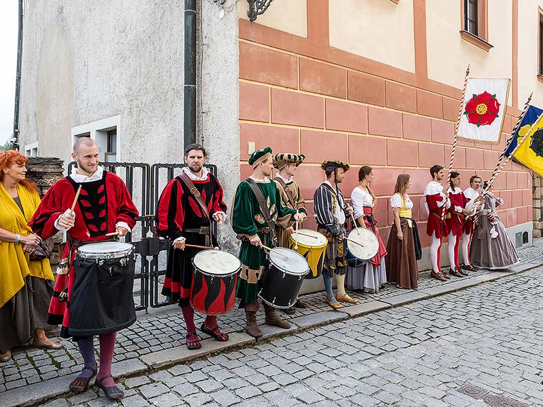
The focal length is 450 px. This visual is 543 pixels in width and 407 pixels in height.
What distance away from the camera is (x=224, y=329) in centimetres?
453

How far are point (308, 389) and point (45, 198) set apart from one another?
2.33 meters

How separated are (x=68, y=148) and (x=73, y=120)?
0.69 m

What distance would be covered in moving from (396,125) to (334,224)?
9.39ft

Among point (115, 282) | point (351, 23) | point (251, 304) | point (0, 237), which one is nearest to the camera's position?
point (115, 282)

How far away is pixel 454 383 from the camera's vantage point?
3463 mm

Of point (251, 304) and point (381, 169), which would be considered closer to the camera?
point (251, 304)

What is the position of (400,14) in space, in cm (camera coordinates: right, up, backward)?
(220, 322, -764)

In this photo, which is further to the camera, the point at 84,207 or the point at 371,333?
the point at 371,333

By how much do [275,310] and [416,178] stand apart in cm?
407

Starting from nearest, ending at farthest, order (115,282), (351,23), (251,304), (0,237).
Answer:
(115,282)
(0,237)
(251,304)
(351,23)

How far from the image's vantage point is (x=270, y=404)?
3087 millimetres

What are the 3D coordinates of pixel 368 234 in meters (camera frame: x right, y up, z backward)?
(1.27, -0.40, -5.88)

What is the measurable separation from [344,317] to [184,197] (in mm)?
2327

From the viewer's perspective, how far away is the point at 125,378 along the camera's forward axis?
346 centimetres

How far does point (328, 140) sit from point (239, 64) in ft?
5.77

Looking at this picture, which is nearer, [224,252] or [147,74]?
[224,252]

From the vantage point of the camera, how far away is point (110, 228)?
337 centimetres

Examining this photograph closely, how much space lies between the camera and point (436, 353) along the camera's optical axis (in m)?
4.08

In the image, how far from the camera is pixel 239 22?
536 cm

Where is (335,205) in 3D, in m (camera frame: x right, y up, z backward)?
(0.79, -0.03, -5.54)

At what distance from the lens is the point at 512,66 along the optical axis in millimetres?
10851

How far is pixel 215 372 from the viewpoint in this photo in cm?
361
